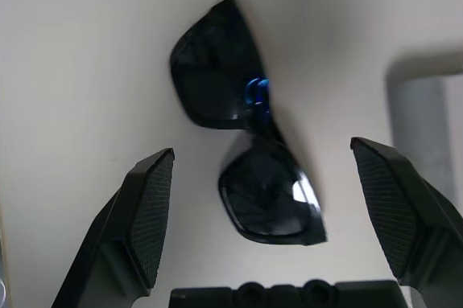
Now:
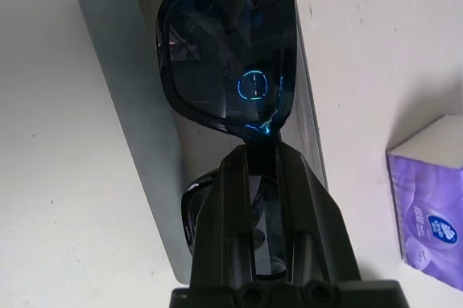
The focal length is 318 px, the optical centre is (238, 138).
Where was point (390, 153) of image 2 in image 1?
out of view
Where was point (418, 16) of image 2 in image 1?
out of view
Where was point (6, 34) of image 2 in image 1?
[326, 118]
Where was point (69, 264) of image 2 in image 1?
hidden
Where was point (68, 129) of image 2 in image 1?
[348, 186]
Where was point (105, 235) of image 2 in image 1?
[355, 272]
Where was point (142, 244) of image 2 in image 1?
hidden
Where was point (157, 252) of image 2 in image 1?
hidden
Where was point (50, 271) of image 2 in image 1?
hidden
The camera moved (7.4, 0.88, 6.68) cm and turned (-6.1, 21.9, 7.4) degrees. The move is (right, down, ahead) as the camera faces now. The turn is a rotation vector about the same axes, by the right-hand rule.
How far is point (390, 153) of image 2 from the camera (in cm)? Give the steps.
In image 1: out of view, so can't triangulate
Depth ≈ 26.6 cm
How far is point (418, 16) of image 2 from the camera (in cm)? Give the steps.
In image 1: out of view, so can't triangulate
Depth ≈ 26.1 cm
